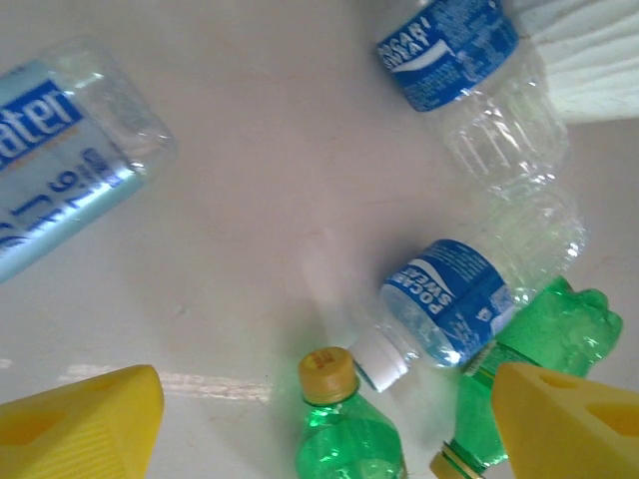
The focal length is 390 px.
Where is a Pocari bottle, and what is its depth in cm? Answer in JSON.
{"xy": [446, 301], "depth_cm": 20.2}
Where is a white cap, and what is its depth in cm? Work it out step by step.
Pixel: (380, 363)
Endpoints: (359, 338), (395, 381)
Size in the image = √((395 - 359)² + (381 - 338)²) = 56 px
Physical size ≈ 2.9 cm
Distance = focal length × physical size / size in the image = 390 × 2.9 / 56 = 20.2 cm
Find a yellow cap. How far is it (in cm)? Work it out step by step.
Pixel: (326, 369)
Endpoints: (321, 349), (334, 402)
Size in the image = √((334 - 321)² + (402 - 349)²) = 55 px
Physical size ≈ 2.7 cm
Distance = focal length × physical size / size in the image = 390 × 2.7 / 55 = 19.1 cm
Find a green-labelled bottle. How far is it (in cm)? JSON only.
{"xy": [566, 331], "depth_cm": 25.3}
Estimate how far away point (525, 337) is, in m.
0.259
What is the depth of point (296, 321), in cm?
23.3
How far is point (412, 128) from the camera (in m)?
0.249
